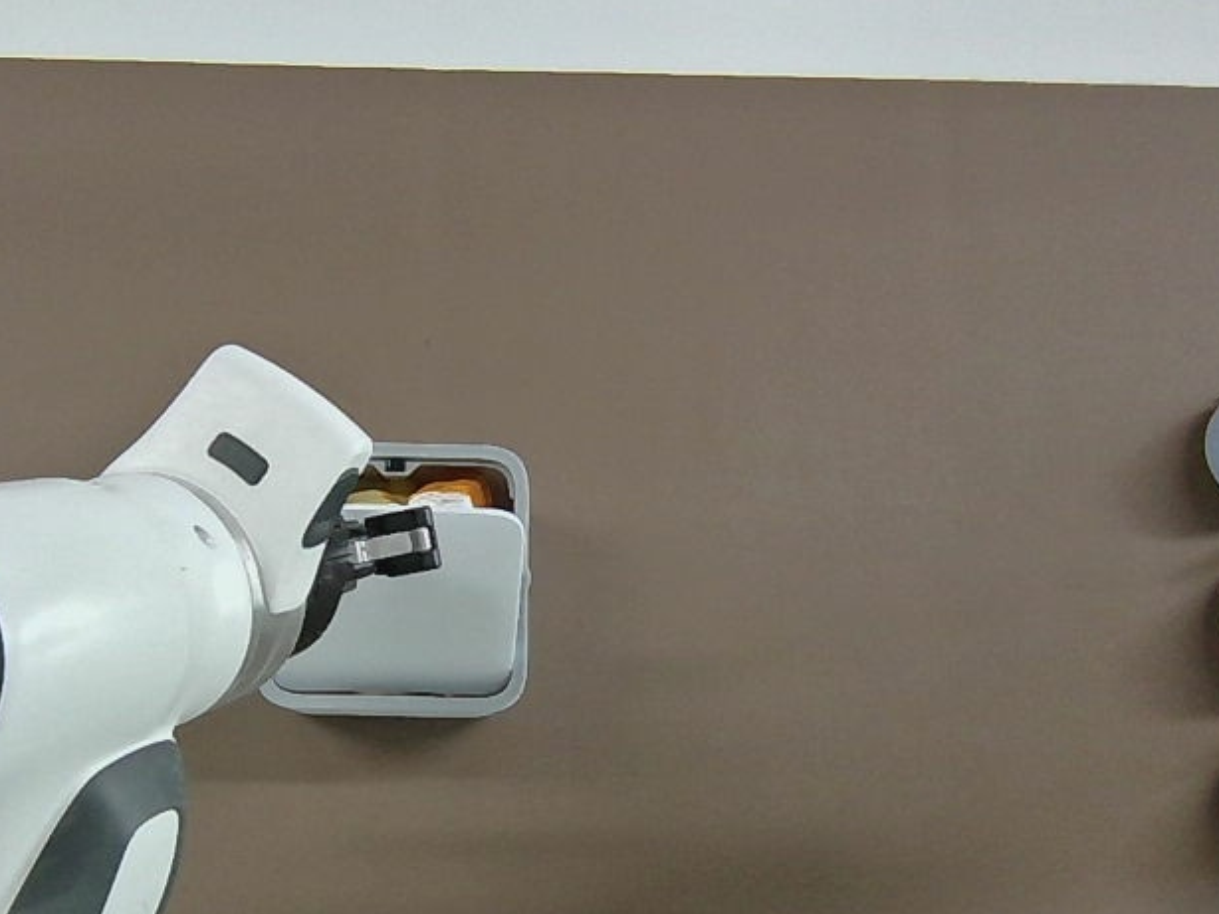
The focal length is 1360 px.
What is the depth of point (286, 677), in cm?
75.1
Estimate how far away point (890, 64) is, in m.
0.941
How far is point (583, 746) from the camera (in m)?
0.867
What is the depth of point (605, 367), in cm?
90.2
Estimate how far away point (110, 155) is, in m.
0.924
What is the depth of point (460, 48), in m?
0.934
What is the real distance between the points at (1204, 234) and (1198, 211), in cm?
1.7
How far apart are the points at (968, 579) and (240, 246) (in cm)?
52.9
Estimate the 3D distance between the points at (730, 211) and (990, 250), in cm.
17.6
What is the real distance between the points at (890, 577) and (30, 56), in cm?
67.5
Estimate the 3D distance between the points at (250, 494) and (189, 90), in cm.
56.4
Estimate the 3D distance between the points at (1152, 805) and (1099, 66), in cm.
50.5
